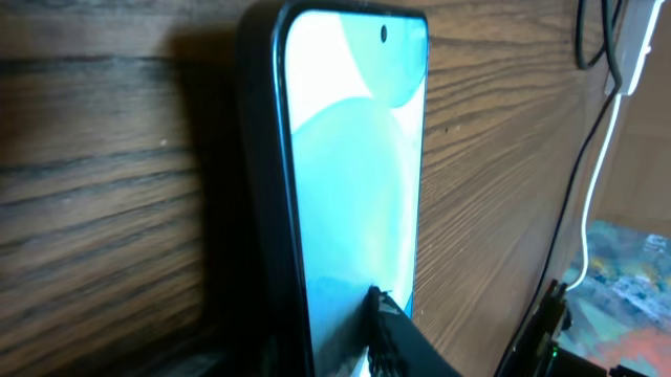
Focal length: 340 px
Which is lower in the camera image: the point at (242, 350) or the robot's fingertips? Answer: The point at (242, 350)
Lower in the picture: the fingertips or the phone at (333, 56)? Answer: The fingertips
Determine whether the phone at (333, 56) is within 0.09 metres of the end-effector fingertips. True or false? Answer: True
